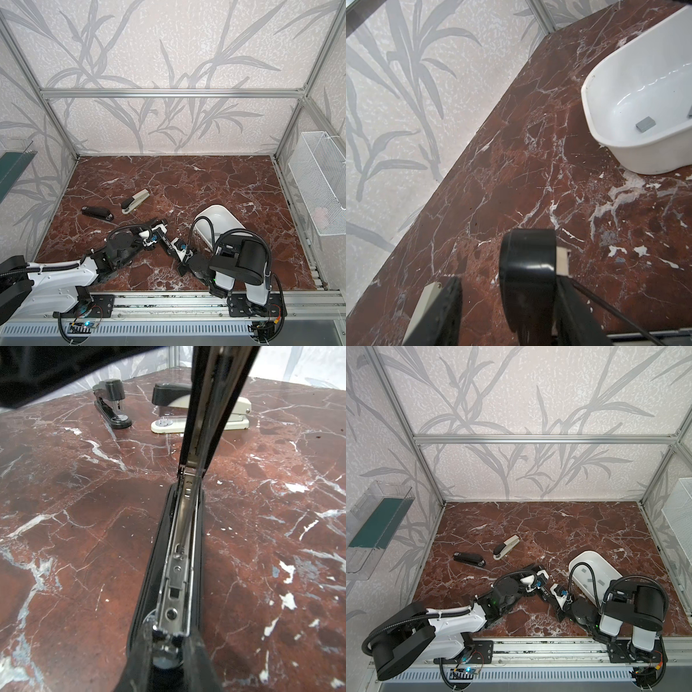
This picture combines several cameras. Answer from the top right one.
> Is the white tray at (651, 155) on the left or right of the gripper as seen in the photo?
right
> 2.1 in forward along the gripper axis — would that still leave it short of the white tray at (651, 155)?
Yes
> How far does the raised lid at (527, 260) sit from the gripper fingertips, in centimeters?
2.2
